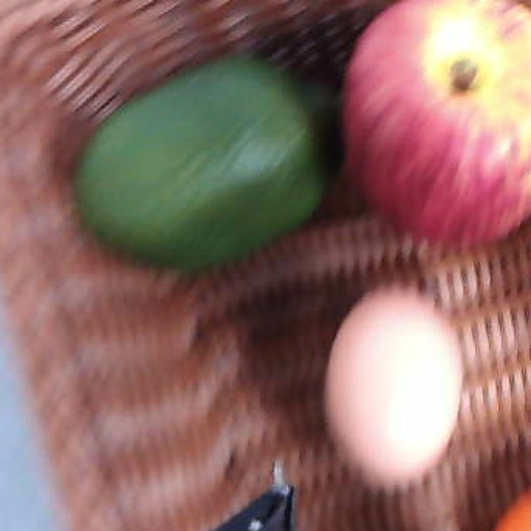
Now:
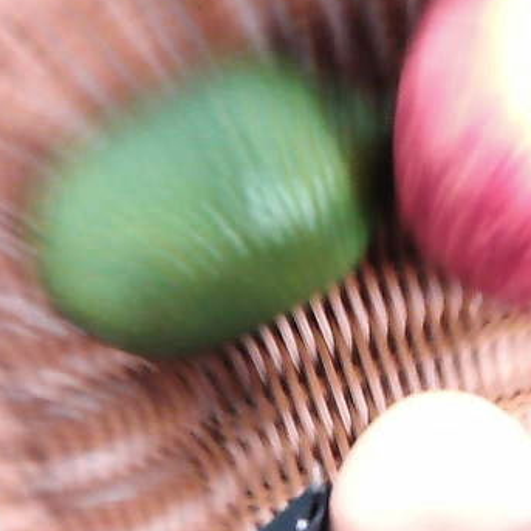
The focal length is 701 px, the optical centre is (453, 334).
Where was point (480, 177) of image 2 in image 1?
[399, 127]
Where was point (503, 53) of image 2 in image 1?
[414, 42]
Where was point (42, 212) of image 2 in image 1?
[83, 160]
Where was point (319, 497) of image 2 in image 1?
on the gripper
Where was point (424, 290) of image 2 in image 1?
[374, 242]
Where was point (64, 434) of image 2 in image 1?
[92, 331]
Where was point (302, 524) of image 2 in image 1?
on the gripper
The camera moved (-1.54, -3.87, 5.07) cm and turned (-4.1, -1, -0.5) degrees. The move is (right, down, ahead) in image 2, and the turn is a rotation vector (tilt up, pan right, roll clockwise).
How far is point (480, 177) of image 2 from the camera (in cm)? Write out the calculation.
In image 1: (399, 127)
Lens distortion: small
Corrected for the turn = (399, 127) rotated by (4.1, 1, 0.5) degrees = (412, 71)
Shift in y = 71 − 177 = -106 px
Pixels from centre = 71 − 334 = -263 px
Depth = (focal length × move down − pixels from centre × move ahead) ÷ shift = (701 × (-3.87) − (-263) × 5.07) ÷ (-106) = (-2712.87 − (-1333.41)) ÷ (-106) = -1379.46 ÷ (-106) = 13.0 cm
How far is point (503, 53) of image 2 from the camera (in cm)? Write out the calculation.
In image 1: (414, 42)
Lens distortion: small
Corrected for the turn = (414, 42) rotated by (4.1, 1, 0.5) degrees = (428, -19)
Shift in x = 428 − 503 = -75 px
Pixels from centre = 428 − 453 = -25 px
Depth = (focal length × move right − pixels from centre × move ahead) ÷ shift = (701 × (-1.54) − (-25) × 5.07) ÷ (-75) = (-1079.54 − (-126.75)) ÷ (-75) = -952.79 ÷ (-75) = 12.7 cm
